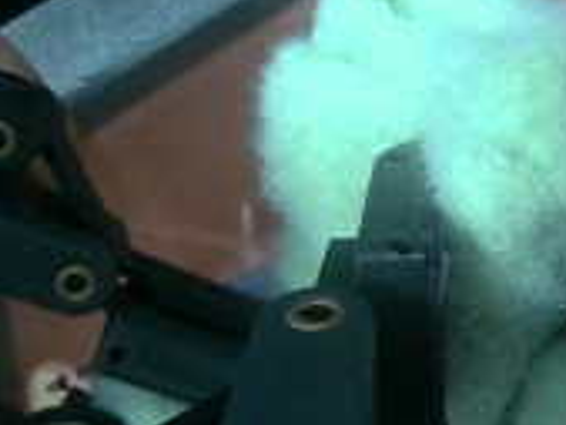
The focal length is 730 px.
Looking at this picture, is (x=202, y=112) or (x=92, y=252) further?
(x=202, y=112)

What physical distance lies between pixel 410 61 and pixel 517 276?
3.0 centimetres

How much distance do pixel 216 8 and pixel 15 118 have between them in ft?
0.377

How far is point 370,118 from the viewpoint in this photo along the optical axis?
0.091 metres

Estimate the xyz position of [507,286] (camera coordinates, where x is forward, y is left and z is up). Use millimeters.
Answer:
(80, -25, -8)

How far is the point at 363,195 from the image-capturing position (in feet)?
0.307

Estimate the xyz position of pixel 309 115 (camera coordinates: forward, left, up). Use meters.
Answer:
(0.092, -0.004, 0.012)

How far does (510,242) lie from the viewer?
3.08 inches

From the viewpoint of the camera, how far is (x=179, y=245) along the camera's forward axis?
245mm

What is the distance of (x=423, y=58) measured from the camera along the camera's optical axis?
8.8 centimetres

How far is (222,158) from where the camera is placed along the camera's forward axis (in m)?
0.226

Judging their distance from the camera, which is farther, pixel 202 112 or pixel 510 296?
pixel 202 112

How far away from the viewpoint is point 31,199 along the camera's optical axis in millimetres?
92

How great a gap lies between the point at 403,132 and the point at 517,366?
0.104 feet

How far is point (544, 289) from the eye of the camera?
80 millimetres

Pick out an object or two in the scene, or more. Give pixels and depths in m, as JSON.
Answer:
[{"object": "green glove", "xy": [467, 122], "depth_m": 0.082}]

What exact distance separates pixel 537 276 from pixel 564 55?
0.027m
